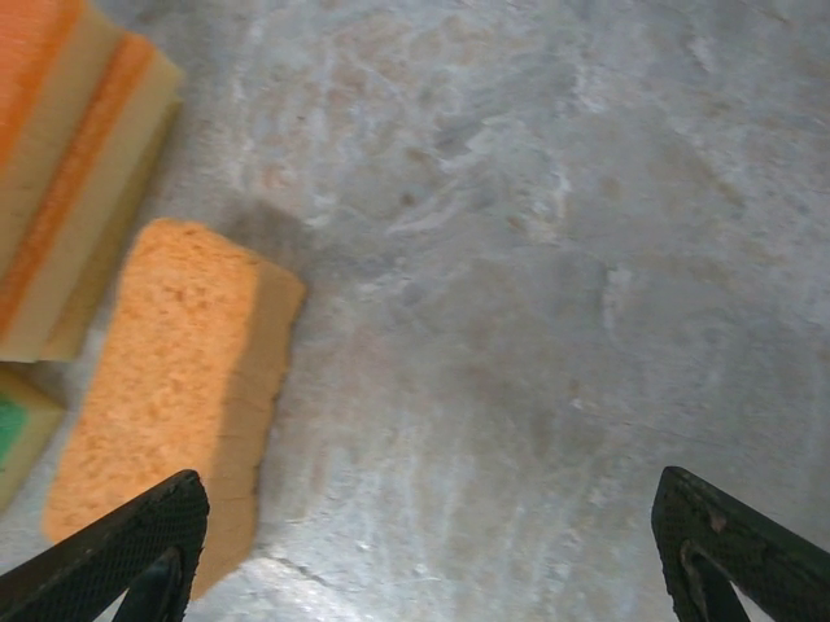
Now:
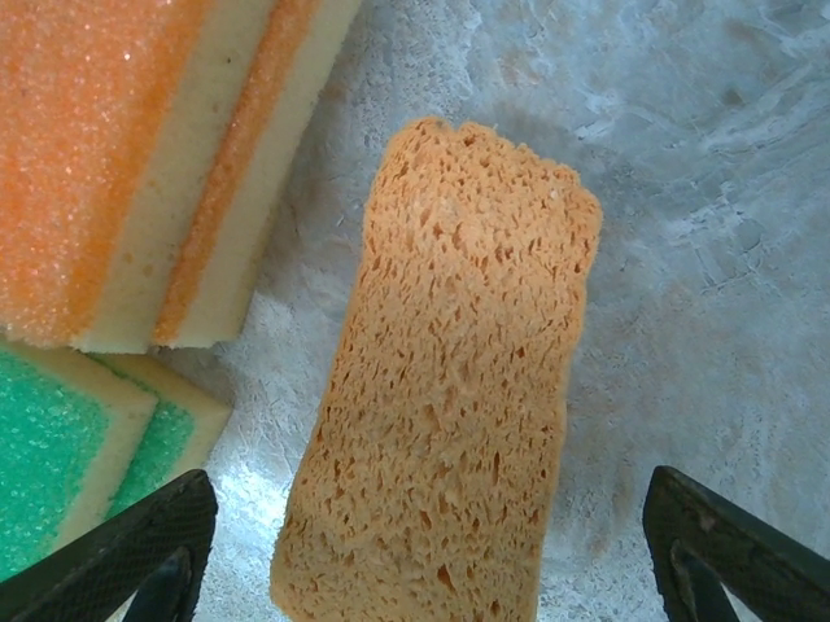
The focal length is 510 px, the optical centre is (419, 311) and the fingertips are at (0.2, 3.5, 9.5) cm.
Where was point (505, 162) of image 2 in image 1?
[208, 246]
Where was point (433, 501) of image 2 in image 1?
[147, 465]
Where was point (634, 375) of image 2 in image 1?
[331, 391]
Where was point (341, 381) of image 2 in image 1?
[98, 385]
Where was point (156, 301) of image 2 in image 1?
out of view
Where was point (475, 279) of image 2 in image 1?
[187, 320]
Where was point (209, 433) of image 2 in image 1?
[43, 426]
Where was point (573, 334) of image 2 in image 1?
[236, 357]
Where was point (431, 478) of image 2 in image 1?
[149, 450]
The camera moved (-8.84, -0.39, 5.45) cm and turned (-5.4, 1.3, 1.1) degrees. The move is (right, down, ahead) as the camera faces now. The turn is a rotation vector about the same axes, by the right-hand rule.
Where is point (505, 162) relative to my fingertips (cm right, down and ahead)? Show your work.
Same point in image 1: (208, 246)
Lens distortion: small
With the camera's turn undone = (208, 246) rotated by (5.4, -1.3, -1.1) degrees = (189, 200)
Shift in x = 189 − 505 = -316 px
Pixels from centre = 189 − 419 = -230 px
Depth = (focal length × move right − pixels from centre × move ahead) ÷ shift = (510 × (-8.84) − (-230) × 5.45) ÷ (-316) = (-4508.4 − (-1253.5)) ÷ (-316) = -3254.9 ÷ (-316) = 10.3 cm
Right of the camera = (x − centre x) × depth ÷ focal length = (505 − 419) × 10.3 ÷ 510 = 1.7 cm
Down from the camera = (y − centre y) × depth ÷ focal length = (162 − 311) × 10.3 ÷ 510 = -3.0 cm
Offset = (right, down, depth) − fingertips = (1.7, -3.0, 10.3) − (0.2, 3.5, 9.5) = (1.5, -6.5, 0.8) cm
Between the fingers? no
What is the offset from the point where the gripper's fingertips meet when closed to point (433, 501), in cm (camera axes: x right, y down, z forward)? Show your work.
Same point in image 1: (147, 465)
Lens distortion: small
With the camera's turn undone = (147, 465) rotated by (5.4, -1.3, -1.1) degrees = (141, 421)
Shift in x = 141 − 433 = -292 px
Pixels from centre = 141 − 419 = -278 px
Depth = (focal length × move right − pixels from centre × move ahead) ÷ shift = (510 × (-8.84) − (-278) × 5.45) ÷ (-292) = (-4508.4 − (-1515.1)) ÷ (-292) = -2993.3 ÷ (-292) = 10.3 cm
Right of the camera = (x − centre x) × depth ÷ focal length = (433 − 419) × 10.3 ÷ 510 = 0.3 cm
Down from the camera = (y − centre y) × depth ÷ focal length = (501 − 311) × 10.3 ÷ 510 = 3.8 cm
Offset = (right, down, depth) − fingertips = (0.3, 3.8, 10.3) − (0.2, 3.5, 9.5) = (0.1, 0.3, 0.8) cm
Between the fingers? yes
